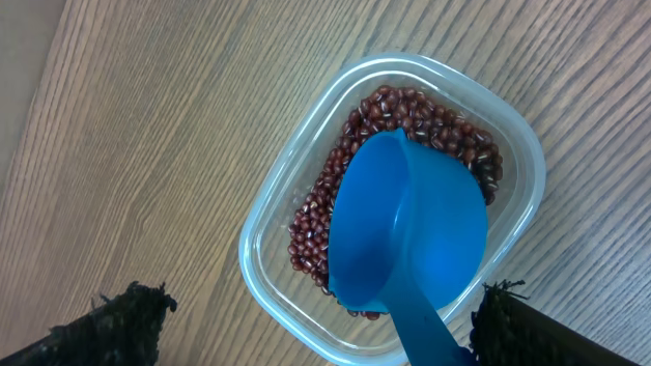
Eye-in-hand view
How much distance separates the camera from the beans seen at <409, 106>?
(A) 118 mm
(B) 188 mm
(B)
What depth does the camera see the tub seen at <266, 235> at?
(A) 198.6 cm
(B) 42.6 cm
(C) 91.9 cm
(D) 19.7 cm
(D)
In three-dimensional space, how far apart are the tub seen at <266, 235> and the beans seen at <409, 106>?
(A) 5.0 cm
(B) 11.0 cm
(B)
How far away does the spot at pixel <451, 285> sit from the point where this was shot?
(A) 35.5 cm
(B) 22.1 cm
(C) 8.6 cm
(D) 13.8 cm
(D)
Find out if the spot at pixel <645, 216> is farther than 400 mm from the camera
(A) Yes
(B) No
(B)
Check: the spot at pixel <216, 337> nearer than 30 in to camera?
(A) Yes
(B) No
(A)
